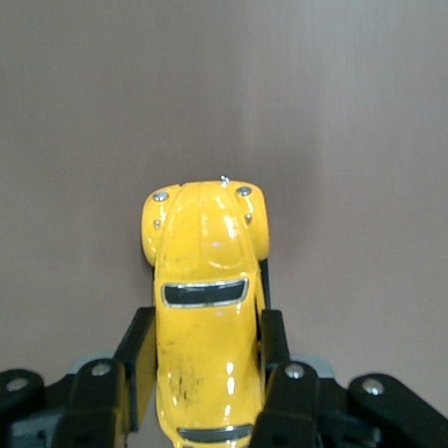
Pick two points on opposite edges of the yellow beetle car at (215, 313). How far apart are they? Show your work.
Physical size ≈ 3.5 cm
Endpoints: (156, 313), (259, 313)
Apparent size = 259 - 156 = 103 px
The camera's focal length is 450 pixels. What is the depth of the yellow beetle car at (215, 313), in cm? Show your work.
Depth = focal length × physical size / apparent size = 450 × 3.5 / 103 = 15.3 cm
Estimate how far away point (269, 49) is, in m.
0.179
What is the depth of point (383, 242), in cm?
17.9
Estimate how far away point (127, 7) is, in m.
0.179
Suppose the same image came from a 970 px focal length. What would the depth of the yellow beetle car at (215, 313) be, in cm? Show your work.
Depth = focal length × physical size / apparent size = 970 × 3.5 / 103 = 33.0 cm
